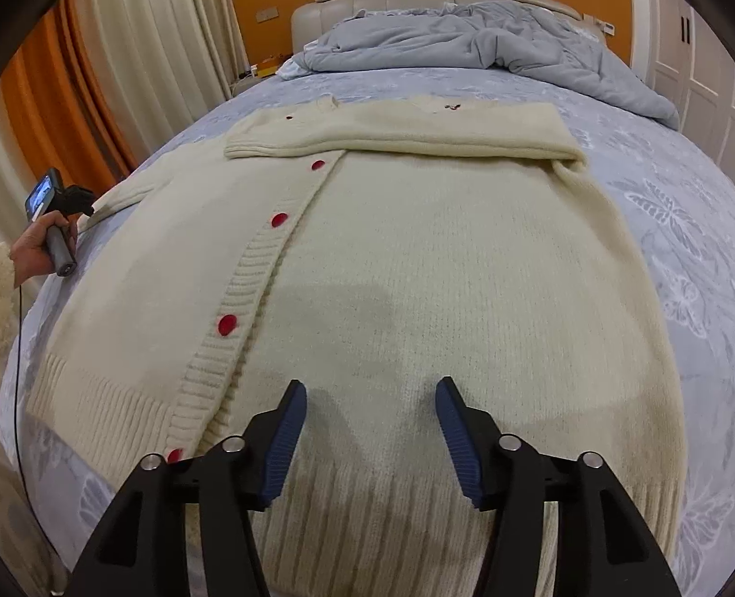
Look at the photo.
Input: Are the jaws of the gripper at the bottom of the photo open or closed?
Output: They are open.
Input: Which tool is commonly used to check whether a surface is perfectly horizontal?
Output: A spirit level.
Input: please estimate depth for the cream knitted cardigan at (418, 260)
Answer in inches. Answer in a sentence.
Output: It's 6.3 inches away.
Input: From this vantage point, how far off is the point at (303, 425) (inches)? Tell me briefly.
Output: Looks like 4.4 inches.
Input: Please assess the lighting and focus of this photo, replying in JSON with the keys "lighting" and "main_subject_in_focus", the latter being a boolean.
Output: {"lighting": "indoor lighting with soft shadows across the bed", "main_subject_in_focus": true}
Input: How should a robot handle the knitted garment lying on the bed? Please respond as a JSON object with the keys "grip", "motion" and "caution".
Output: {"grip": "gentle pinch on a folded edge or thick ribbed band", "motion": "slow and smooth", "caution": "avoid stretching the knit or snagging the buttons"}
